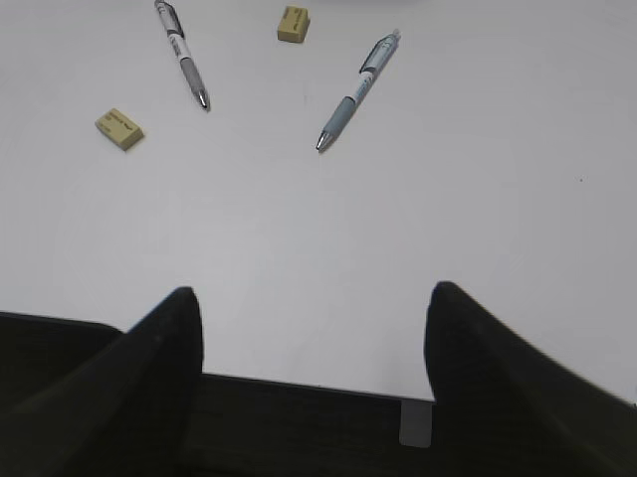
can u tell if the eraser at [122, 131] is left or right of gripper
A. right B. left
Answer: B
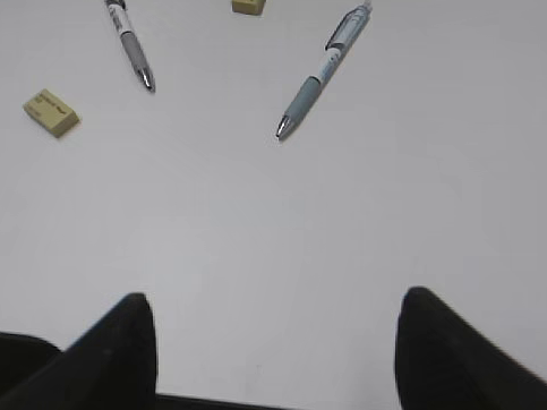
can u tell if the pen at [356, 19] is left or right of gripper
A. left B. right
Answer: B
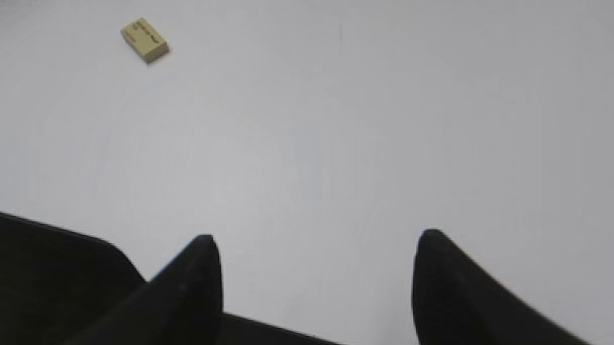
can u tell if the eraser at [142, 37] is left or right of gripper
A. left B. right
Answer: A
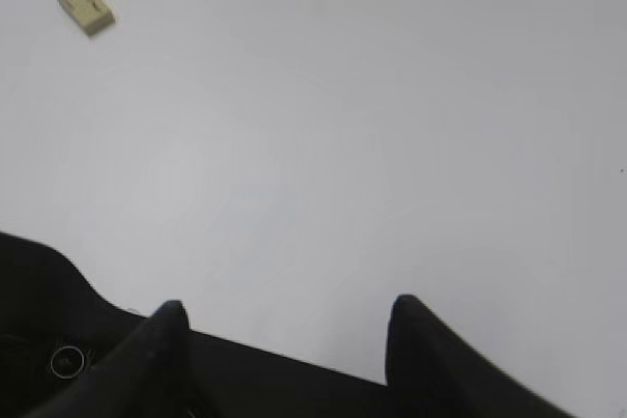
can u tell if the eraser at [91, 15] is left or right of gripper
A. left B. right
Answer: A
